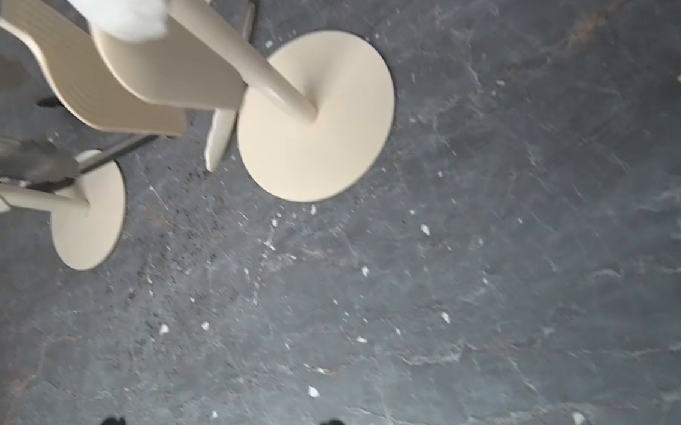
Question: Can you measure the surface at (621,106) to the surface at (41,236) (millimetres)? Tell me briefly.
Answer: Just about 588 millimeters.

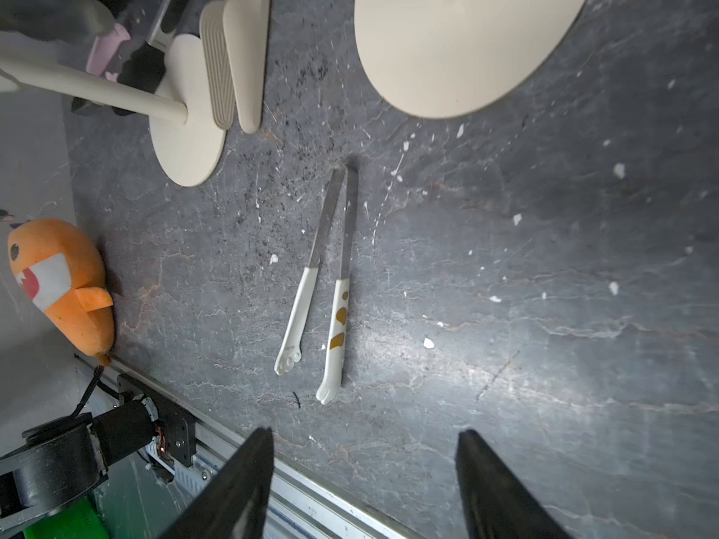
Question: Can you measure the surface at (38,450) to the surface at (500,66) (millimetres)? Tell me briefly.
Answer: Just about 540 millimeters.

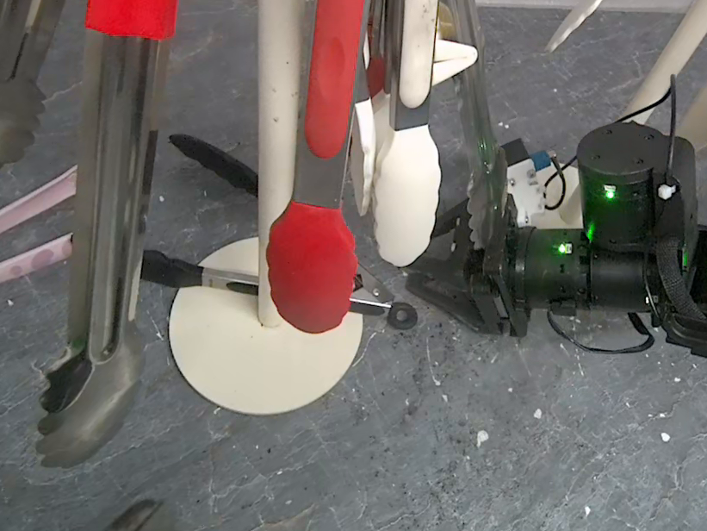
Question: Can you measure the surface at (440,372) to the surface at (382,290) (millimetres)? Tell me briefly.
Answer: Just about 77 millimeters.

